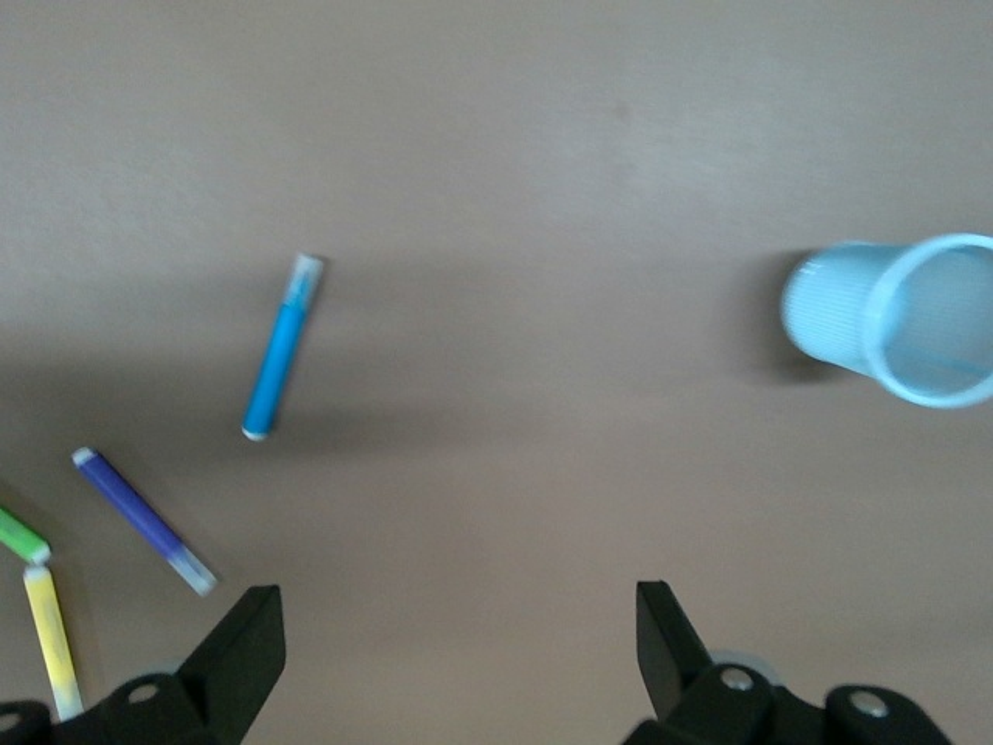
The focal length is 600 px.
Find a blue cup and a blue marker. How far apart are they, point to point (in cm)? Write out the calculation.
Blue cup: pixel (897, 314), depth ≈ 39.6 cm
Blue marker: pixel (307, 267), depth ≈ 39.2 cm
Offset across the image ≈ 39.1 cm
Depth offset = 39.6 - 39.2 = 0.4 cm
Straight-line distance = sqrt(offset across the image^2 + depth offset^2) = sqrt(39.1^2 + 0.4^2) = 39.1 cm
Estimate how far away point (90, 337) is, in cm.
40.7
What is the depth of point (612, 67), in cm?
36.6
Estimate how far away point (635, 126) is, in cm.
37.5
